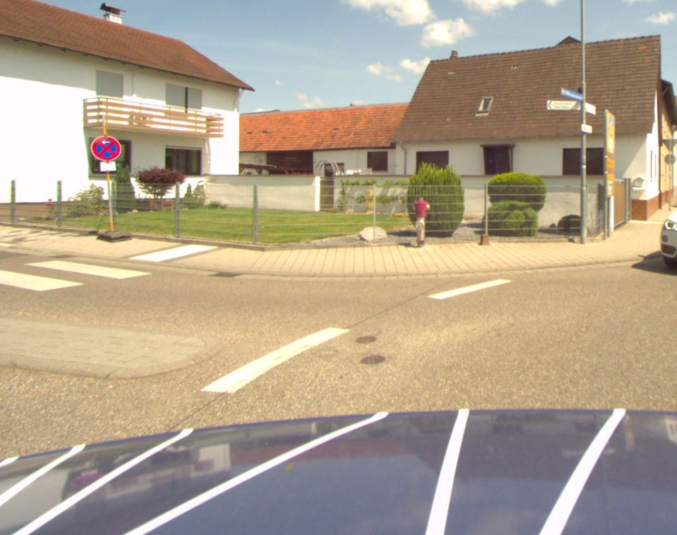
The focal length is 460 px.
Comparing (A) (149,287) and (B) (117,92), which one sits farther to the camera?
(B) (117,92)

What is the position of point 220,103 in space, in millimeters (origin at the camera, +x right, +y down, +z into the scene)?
(-5584, -8176, 24148)

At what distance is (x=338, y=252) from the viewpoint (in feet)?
33.3

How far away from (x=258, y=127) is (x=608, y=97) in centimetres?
2443

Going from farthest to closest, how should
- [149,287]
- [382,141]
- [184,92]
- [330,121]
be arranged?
[330,121], [382,141], [184,92], [149,287]

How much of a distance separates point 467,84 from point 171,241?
51.9ft

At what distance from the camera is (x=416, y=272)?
829 centimetres

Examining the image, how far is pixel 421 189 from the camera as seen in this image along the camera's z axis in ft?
35.7

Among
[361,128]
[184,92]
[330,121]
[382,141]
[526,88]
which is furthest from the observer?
[330,121]

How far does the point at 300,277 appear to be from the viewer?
859 centimetres

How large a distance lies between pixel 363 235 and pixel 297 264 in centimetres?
309

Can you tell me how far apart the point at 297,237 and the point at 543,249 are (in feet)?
19.7

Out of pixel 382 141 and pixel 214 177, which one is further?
pixel 382 141

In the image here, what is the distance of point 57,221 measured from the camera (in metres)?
15.3

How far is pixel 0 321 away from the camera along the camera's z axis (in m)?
6.86

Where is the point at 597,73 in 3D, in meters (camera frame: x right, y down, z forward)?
(11.31, -8.36, 17.20)

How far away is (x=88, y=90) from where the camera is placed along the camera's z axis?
65.8ft

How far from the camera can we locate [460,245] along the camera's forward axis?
10.3m

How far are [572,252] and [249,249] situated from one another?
700 centimetres

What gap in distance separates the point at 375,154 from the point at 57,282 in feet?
63.6

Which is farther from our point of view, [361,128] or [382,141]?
[361,128]

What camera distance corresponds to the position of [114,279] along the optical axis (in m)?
9.36

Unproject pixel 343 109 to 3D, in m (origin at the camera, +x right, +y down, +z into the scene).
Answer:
(0.37, -10.27, 30.11)
